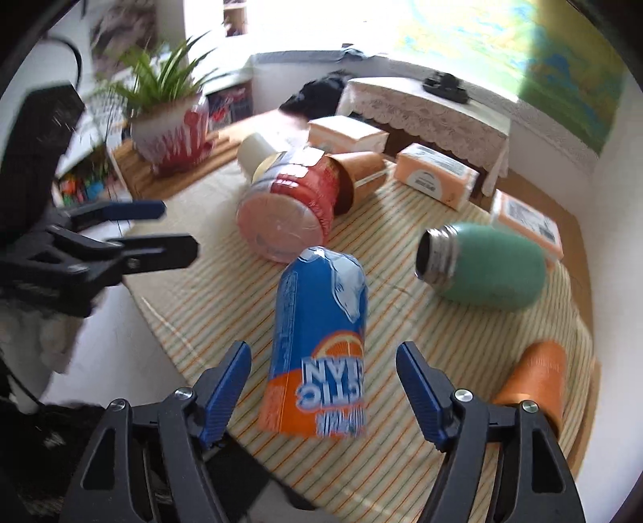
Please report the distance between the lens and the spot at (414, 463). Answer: That's 14.0 cm.
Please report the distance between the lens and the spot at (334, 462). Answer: That's 14.4 cm.
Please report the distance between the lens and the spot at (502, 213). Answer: That's 24.2 cm.
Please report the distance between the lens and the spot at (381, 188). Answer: That's 32.4 cm.
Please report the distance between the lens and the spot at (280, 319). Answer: That's 15.4 cm.
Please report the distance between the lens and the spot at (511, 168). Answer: That's 110.9 cm.
